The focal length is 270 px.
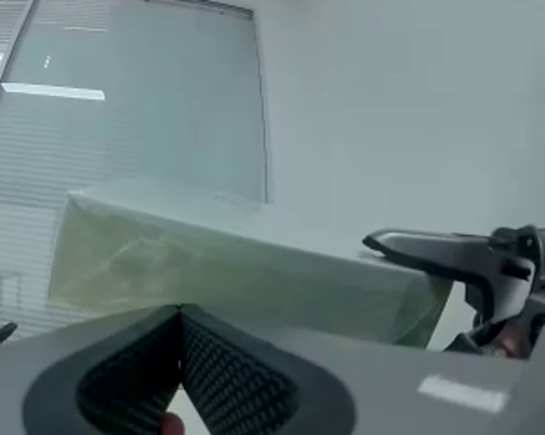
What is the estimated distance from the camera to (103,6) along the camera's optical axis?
33.28 inches

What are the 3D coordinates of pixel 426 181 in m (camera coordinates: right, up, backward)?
(0.449, 0.091, -0.786)

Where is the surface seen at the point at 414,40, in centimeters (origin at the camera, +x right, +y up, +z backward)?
(48.9, 53.2, -76.9)

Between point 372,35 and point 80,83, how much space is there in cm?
115.1

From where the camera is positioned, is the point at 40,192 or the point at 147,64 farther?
the point at 147,64

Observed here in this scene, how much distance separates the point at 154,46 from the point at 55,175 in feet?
2.313

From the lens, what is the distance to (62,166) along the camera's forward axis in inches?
28.65

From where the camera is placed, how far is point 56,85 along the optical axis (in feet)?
2.398

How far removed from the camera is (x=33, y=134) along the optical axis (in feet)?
2.232

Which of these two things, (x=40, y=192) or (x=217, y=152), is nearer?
(x=40, y=192)

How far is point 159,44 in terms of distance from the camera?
954mm

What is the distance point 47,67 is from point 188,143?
2.214ft

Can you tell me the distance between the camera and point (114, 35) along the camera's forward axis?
86.0 centimetres

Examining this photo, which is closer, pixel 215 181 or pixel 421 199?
pixel 421 199

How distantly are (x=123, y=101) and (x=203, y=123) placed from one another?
0.327 metres

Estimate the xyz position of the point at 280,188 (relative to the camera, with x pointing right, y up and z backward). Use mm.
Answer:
(35, 114, -1109)

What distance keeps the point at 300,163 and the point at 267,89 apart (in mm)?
364

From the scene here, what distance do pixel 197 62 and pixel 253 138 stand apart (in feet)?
1.381

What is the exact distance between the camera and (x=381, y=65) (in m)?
0.905

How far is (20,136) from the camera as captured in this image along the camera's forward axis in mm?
656

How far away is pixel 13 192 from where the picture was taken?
0.636 meters
